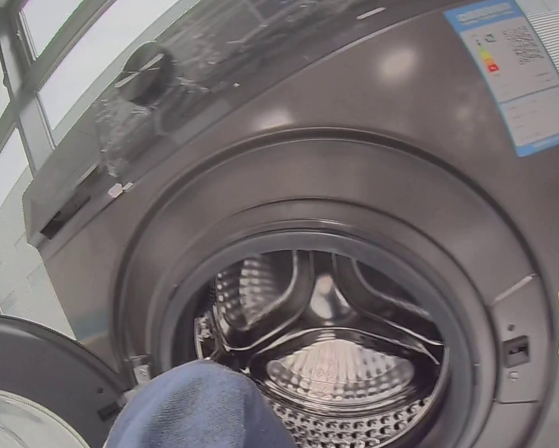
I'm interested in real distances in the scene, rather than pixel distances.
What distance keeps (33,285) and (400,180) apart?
207.1 centimetres

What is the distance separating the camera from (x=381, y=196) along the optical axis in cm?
21.5

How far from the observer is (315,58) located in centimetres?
20.8

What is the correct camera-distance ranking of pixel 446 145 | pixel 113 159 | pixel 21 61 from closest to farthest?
pixel 446 145
pixel 113 159
pixel 21 61

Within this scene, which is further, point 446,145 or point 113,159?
point 113,159

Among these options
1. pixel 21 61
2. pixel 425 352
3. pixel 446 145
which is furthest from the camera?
pixel 21 61

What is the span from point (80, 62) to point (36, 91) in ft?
1.312

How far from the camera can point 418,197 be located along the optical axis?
0.206 m

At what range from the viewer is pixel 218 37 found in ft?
0.727

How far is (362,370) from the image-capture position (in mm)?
507

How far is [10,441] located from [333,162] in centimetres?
38.9

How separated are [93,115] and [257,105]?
7.24 inches

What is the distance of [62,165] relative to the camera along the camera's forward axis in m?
0.285

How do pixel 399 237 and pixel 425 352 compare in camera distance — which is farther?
pixel 425 352

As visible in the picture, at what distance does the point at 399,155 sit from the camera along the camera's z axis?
20.6cm

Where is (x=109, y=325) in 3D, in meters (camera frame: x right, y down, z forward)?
(-0.203, 0.117, 0.293)

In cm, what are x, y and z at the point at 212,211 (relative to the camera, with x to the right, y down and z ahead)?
(-5.8, -1.2, 25.2)

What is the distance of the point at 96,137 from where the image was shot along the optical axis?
26.3 centimetres

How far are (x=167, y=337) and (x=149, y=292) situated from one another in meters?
0.053

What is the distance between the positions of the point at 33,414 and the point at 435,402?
438mm

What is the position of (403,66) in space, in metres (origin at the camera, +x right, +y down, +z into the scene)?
(0.088, -0.110, 0.195)

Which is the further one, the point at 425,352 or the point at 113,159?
the point at 425,352

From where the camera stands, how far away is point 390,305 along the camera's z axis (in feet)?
1.587
